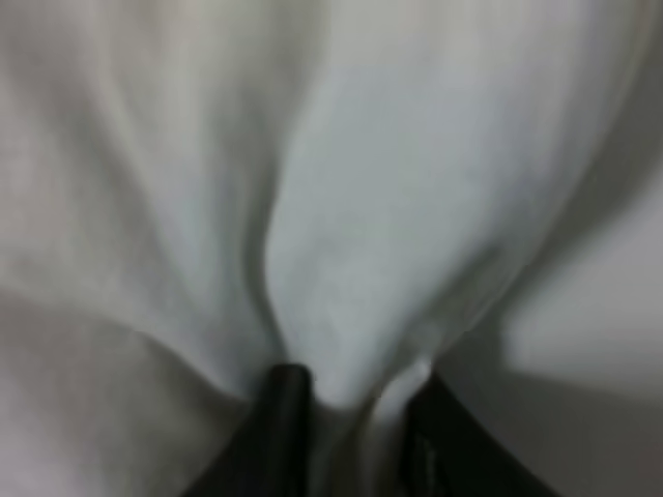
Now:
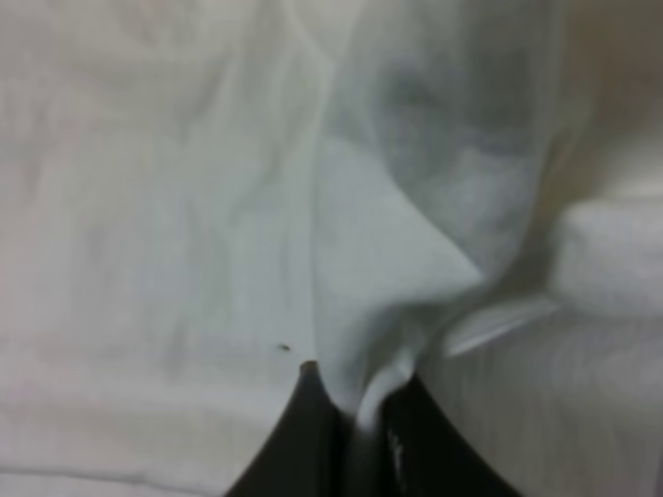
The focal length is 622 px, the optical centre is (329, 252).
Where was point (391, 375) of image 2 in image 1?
on the gripper
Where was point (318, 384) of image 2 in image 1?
on the gripper
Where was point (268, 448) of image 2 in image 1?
on the gripper
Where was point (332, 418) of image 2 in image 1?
on the gripper
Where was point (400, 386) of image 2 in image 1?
on the gripper
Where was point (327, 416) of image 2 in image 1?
on the gripper
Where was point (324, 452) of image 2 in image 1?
on the gripper
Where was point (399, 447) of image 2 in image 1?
on the gripper
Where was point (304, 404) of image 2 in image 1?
on the gripper
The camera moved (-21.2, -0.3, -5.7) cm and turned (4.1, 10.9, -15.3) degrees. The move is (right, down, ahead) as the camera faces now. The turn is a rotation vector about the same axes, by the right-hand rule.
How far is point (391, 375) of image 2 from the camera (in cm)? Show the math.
In image 1: it moves with the camera, so can't triangulate
Estimated depth ≈ 10.9 cm
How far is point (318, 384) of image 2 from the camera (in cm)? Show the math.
In image 1: it moves with the camera, so can't triangulate
Estimated depth ≈ 10.6 cm
